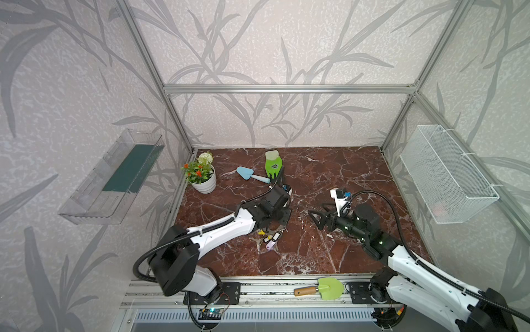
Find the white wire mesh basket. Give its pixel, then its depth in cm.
(450, 194), 77.8 cm
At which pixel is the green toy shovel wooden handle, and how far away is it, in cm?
(331, 285), 76.2 cm
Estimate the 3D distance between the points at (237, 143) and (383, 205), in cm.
87.3
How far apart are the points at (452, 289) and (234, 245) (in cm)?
71.2
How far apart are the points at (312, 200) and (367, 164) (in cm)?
41.3
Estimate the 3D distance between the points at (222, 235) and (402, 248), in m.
0.486
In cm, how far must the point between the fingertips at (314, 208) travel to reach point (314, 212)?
6.1
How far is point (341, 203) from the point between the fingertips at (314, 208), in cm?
11.4
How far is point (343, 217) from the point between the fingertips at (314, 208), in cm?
11.9
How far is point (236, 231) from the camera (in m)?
0.533
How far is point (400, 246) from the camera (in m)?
0.566
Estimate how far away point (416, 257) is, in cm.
52.8
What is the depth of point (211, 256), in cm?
83.8
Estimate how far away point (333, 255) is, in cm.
84.3
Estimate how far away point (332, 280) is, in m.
0.787
